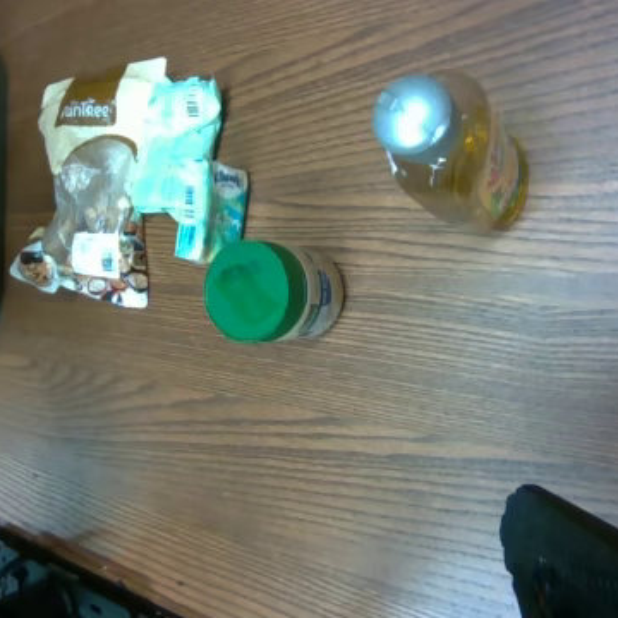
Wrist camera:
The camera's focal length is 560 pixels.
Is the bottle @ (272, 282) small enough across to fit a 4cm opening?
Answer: No
